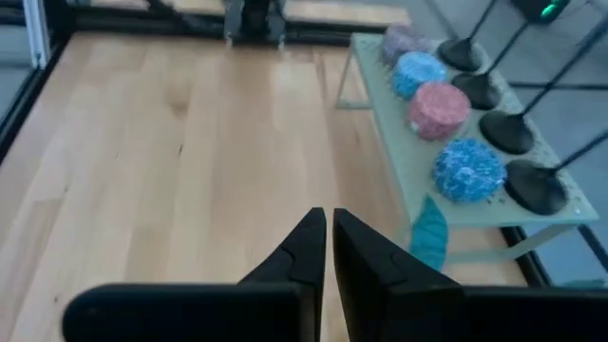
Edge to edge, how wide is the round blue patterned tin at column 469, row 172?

59 millimetres

